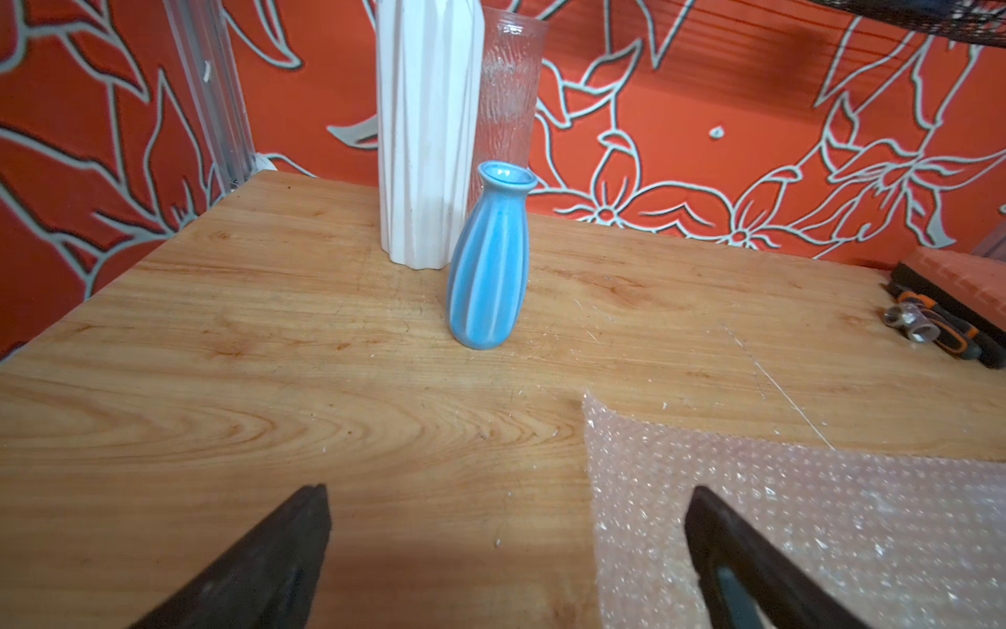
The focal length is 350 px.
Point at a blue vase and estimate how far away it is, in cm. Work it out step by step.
Location: (487, 282)
Opposite edges: (476, 349), (508, 163)
Size in pixels = sqrt((508 - 476)**2 + (349 - 163)**2) = 189 px
Real size ~ 12.7 cm
Distance from the camera = focal length * real size / size in pixels = 350 * 12.7 / 189 = 23.5 cm
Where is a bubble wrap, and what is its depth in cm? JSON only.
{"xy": [892, 529], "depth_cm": 22.4}
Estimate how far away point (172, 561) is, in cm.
15.2
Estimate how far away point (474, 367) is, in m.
0.264
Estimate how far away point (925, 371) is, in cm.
37.1
